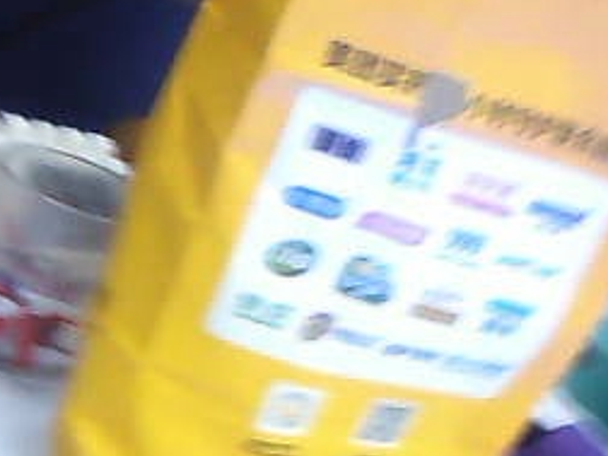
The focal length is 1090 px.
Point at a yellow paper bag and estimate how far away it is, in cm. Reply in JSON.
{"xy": [474, 51], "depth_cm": 32.0}
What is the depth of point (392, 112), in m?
0.326
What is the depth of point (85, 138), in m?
0.668
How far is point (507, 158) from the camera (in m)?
0.338
